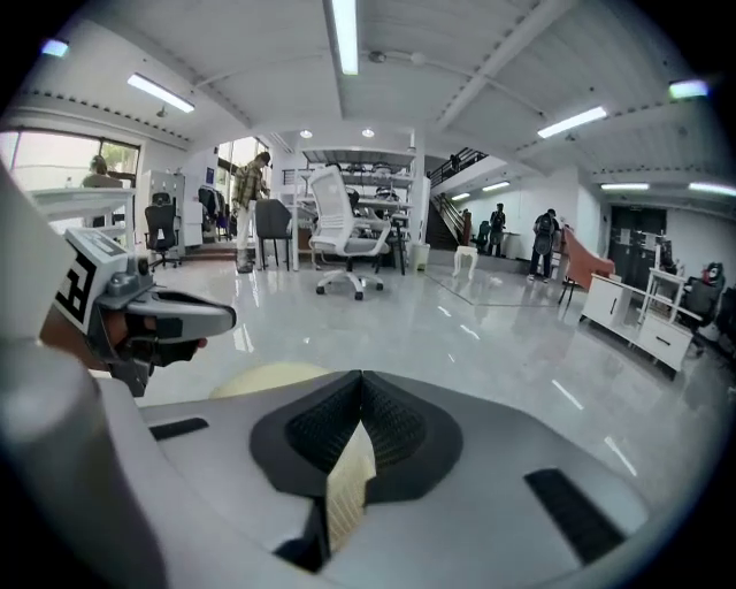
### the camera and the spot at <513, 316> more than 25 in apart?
Yep.

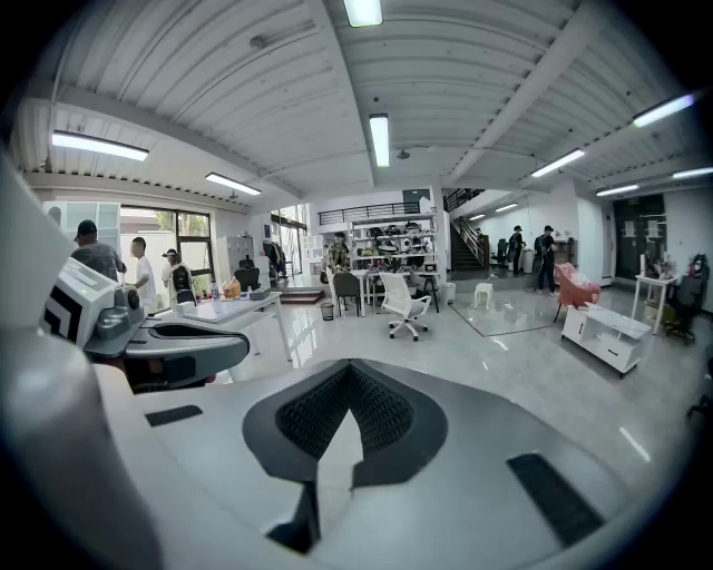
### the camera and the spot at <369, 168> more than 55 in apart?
Yep.

